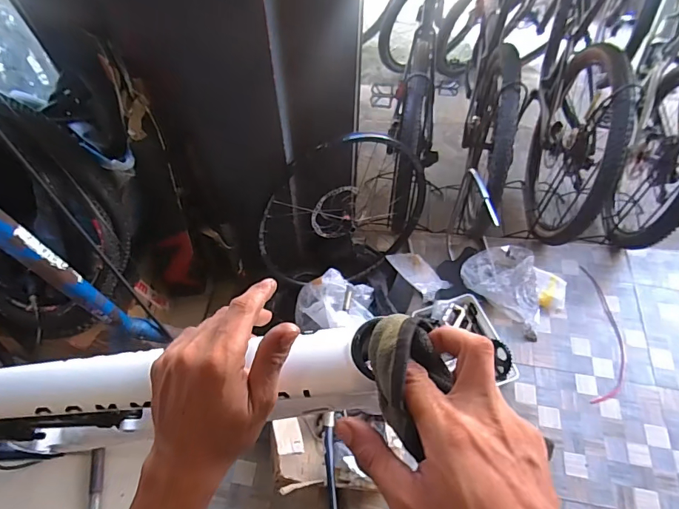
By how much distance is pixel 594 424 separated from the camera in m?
1.380

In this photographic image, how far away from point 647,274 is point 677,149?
18.72 inches

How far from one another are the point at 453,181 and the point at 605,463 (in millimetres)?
1275

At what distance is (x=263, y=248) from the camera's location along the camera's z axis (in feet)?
4.202

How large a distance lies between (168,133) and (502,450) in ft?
3.597

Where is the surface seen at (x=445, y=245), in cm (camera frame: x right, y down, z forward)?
(42.7, -3.5, 173.4)

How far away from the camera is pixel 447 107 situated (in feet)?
7.179

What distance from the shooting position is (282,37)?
3.287 ft

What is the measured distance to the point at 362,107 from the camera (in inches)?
90.43

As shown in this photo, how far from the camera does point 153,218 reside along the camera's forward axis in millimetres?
1218

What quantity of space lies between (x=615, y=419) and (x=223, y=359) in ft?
5.013

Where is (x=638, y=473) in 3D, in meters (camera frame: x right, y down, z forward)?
(0.905, 0.663, 1.309)

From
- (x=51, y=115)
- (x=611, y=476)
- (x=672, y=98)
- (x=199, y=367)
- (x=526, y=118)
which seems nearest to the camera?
(x=199, y=367)

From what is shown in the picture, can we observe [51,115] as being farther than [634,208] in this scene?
No

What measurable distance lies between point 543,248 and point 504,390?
0.630 metres

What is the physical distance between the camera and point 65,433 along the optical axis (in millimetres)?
568

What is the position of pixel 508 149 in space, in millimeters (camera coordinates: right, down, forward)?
(531, -331, 1354)

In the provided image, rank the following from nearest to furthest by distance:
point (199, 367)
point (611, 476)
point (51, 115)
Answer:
point (199, 367) → point (51, 115) → point (611, 476)

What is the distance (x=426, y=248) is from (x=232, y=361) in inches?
60.15

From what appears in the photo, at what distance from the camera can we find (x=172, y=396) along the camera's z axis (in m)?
0.299

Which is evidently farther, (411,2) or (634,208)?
(411,2)

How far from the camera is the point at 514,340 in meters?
1.513

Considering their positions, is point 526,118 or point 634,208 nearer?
point 634,208
